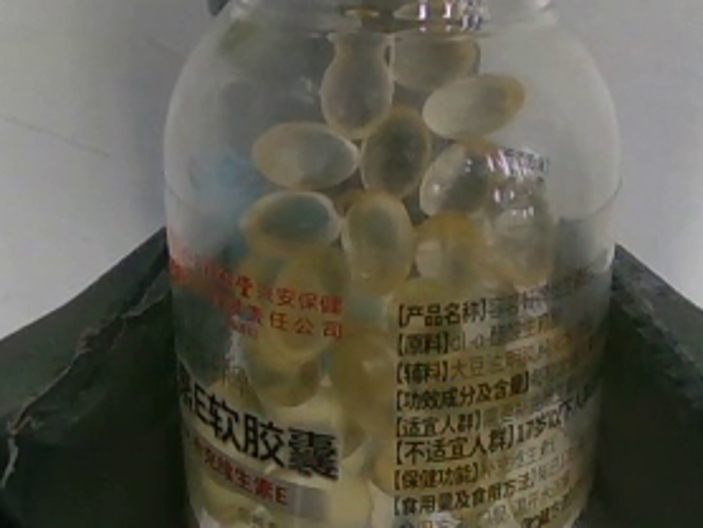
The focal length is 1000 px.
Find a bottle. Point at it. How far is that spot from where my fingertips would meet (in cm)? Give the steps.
Where the fingertips would meet: pixel (393, 244), depth ≈ 14.9 cm
Bottle: pixel (395, 127), depth ≈ 9.3 cm
Forward = object depth - fingertip depth = 9.3 - 14.9 = -5.6 cm
Right of the fingertips ≈ 0.0 cm
Down from the fingertips ≈ -1.8 cm
Distance = √(forward² + right² + down²) = √((-5.6)² + 0.0² + (-1.8)²) = 5.9 cm
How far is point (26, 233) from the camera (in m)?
0.20
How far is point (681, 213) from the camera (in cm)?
18.0
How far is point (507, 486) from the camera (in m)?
0.10
